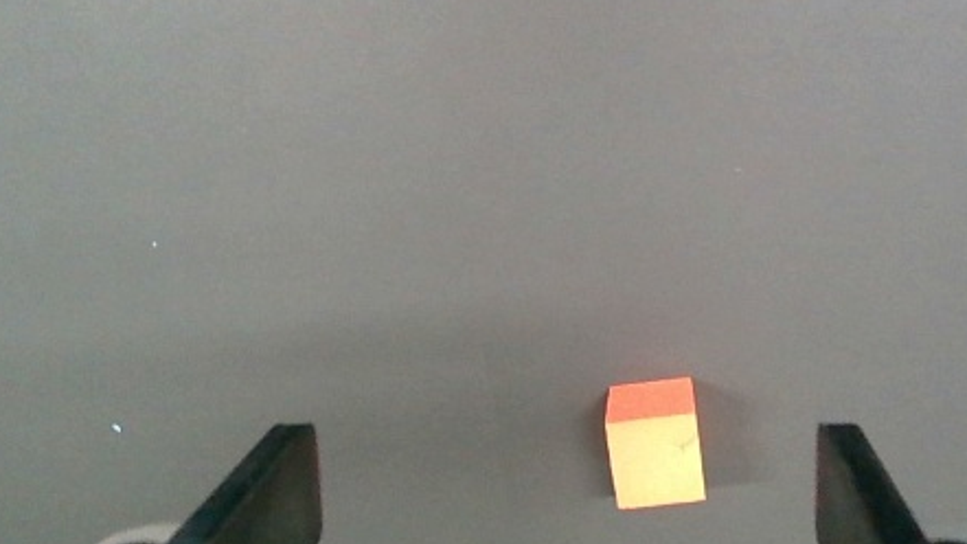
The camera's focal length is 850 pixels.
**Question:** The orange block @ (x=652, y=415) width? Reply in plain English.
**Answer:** The estimated width of the orange block @ (x=652, y=415) is 6.0 centimetres.

